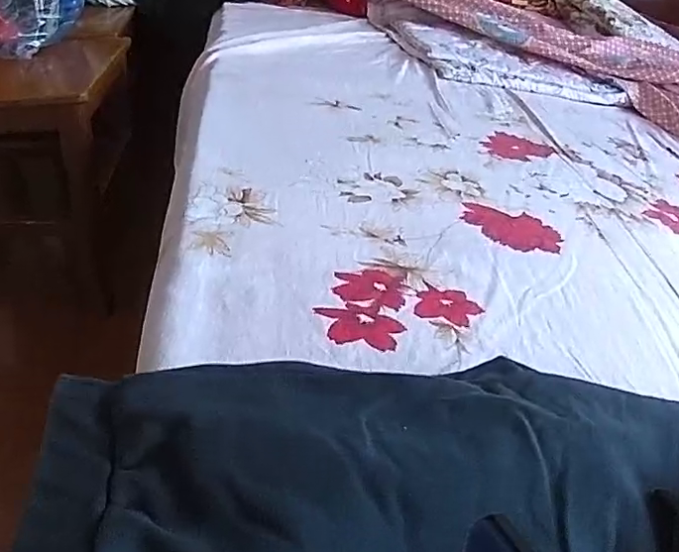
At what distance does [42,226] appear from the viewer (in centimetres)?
95.5

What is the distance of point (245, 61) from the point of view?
0.904 m

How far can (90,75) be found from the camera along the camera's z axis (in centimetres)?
91.3

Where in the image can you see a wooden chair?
(13, 88)

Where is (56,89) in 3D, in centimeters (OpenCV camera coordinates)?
(-43.0, -30.8, 85.7)

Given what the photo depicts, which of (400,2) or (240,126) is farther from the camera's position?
(400,2)

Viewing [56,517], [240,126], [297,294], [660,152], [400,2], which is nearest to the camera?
[56,517]

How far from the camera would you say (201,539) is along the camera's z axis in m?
0.207

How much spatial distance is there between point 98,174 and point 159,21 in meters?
0.541

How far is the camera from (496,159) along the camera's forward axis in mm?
714

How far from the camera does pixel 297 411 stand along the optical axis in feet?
0.853

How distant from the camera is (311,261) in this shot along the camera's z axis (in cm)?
46.2

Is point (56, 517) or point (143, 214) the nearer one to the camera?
point (56, 517)

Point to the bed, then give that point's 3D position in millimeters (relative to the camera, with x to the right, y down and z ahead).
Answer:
(568, 286), at (198, 5, 500)

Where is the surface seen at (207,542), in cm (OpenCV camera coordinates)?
(-4.7, 9.8, 20.6)

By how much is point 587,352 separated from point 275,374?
0.262 m

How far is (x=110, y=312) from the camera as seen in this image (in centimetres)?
111.5

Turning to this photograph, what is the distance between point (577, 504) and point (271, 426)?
0.158 metres

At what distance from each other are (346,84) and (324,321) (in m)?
0.559
